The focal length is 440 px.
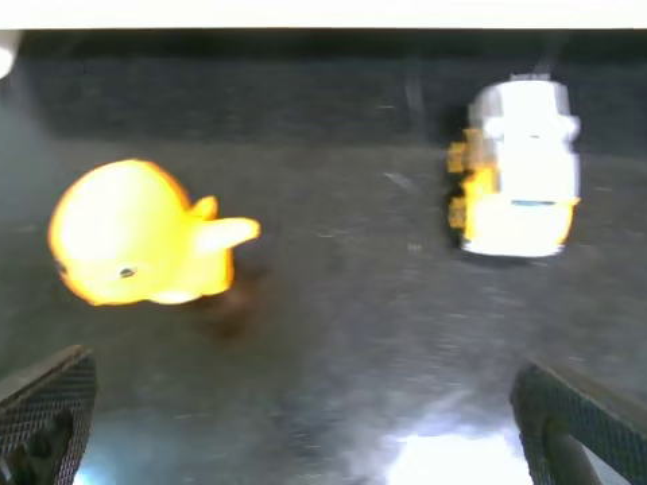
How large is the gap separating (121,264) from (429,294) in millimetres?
204

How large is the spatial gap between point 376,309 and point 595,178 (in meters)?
0.186

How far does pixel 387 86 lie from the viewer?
36.4 cm

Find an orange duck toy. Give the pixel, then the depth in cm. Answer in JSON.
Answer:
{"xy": [134, 252], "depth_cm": 18.9}

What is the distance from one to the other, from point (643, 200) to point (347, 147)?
0.211 metres

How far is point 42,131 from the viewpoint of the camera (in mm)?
358

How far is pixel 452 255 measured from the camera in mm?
318

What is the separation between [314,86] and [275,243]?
0.459 ft

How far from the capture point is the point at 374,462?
274mm

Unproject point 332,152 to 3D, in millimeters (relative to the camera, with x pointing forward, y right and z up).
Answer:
(345, 6, 70)

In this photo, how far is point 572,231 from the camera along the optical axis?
0.323 meters

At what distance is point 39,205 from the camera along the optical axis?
1.099ft

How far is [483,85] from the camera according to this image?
1.188 feet

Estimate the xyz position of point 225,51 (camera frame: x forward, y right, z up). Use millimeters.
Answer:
(377, -86, 168)

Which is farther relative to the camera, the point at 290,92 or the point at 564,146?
the point at 290,92

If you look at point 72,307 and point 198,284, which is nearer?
point 198,284

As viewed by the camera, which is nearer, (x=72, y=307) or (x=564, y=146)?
(x=564, y=146)

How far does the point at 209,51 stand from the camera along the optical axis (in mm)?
377
